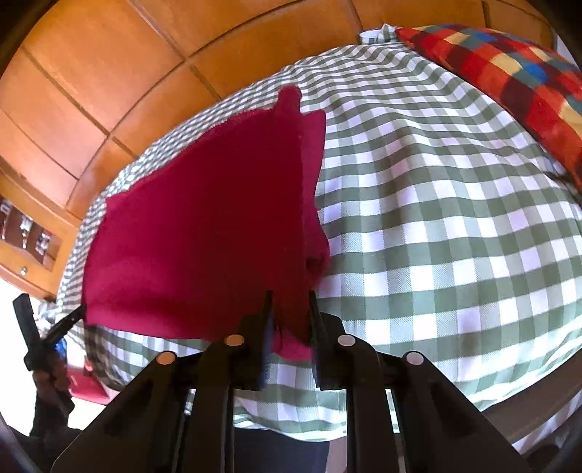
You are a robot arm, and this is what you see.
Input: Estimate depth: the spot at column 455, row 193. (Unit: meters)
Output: 0.121 m
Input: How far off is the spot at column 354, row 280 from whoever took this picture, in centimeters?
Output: 13.1 cm
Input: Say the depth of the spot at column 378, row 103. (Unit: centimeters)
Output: 19.8 cm
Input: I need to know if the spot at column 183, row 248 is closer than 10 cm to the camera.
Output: no
